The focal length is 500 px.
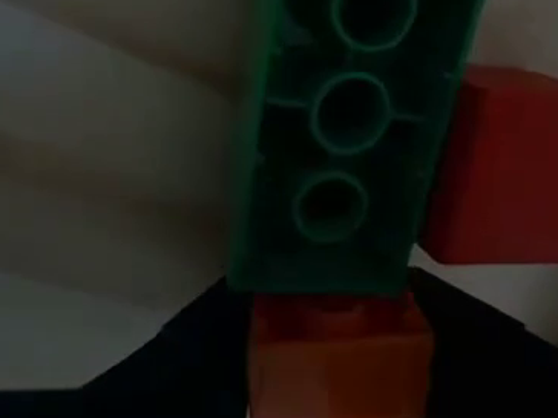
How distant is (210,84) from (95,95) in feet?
0.069

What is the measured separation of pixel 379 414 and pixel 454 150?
4.6 cm

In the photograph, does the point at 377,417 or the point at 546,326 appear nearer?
the point at 377,417

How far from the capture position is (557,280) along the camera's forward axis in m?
0.132

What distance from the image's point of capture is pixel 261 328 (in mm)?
82

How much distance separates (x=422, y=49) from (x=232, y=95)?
37mm

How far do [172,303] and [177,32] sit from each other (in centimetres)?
5.8

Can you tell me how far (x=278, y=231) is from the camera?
3.19 inches

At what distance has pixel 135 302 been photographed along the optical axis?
11.0 centimetres

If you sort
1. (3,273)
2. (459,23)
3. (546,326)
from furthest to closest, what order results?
(546,326), (3,273), (459,23)

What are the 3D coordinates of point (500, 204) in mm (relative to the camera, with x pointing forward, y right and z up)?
(80, 36, 1)

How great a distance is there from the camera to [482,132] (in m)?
0.074

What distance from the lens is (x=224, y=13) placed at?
0.089 metres

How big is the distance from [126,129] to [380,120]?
4.8cm

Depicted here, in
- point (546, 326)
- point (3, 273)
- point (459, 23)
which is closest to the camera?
point (459, 23)

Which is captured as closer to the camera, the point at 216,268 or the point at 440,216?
the point at 440,216

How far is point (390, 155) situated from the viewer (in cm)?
7.9

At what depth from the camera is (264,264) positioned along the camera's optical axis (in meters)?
0.082

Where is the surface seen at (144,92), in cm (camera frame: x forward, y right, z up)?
(9.2, -2.5, 2.2)

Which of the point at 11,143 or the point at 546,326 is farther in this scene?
the point at 546,326

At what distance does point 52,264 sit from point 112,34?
0.157ft

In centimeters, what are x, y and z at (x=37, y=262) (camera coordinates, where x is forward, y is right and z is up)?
(10.2, -4.9, -1.1)

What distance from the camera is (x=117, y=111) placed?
93 millimetres
